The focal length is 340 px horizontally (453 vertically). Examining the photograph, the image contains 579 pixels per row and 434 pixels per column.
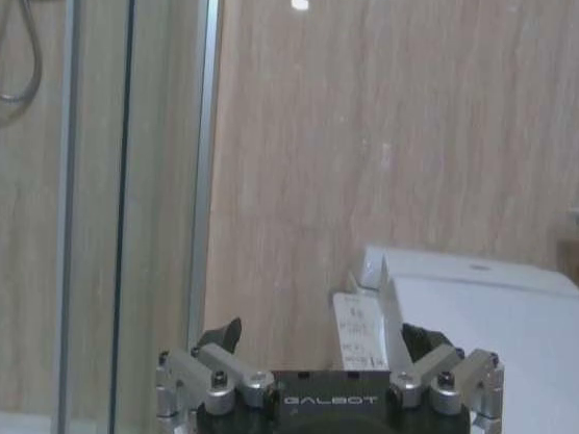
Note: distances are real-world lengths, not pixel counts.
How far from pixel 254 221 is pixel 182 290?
19.9 centimetres

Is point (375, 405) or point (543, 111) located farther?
point (543, 111)

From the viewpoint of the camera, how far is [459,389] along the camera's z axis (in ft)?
0.370

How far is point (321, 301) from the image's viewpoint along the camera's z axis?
792 millimetres

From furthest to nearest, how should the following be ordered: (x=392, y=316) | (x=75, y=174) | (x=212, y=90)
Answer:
1. (x=212, y=90)
2. (x=392, y=316)
3. (x=75, y=174)

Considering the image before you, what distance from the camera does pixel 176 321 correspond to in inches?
29.91

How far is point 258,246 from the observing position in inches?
31.14

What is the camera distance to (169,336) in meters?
0.744

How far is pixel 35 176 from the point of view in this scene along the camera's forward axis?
802mm

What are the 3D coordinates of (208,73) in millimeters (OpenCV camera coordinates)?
(-185, -244, 779)

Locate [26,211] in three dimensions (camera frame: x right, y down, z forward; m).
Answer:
(-0.605, -0.008, 0.802)

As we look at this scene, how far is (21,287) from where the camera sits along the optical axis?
2.631ft

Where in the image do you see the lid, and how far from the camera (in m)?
(513, 326), 0.493 m

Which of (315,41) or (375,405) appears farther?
(315,41)

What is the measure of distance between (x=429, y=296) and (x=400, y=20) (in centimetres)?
54.2

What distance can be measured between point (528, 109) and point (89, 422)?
104.2 cm

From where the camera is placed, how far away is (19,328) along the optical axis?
0.802 meters

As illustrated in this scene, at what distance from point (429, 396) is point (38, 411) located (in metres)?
0.983
